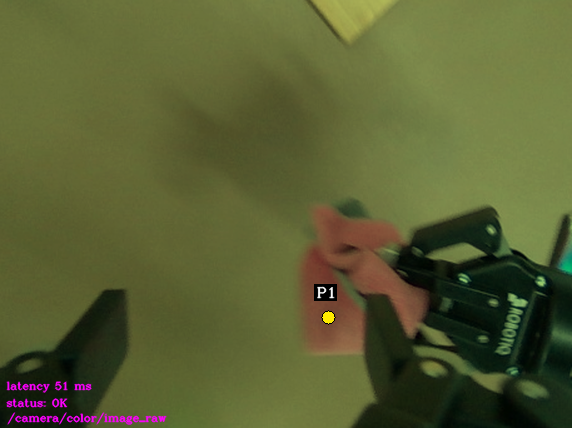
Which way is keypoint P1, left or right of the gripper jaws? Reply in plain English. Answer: The lateral correction needed for keypoint P1 is to the right.
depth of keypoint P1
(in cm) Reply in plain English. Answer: Keypoint P1 is at a depth of 27.0 cm.
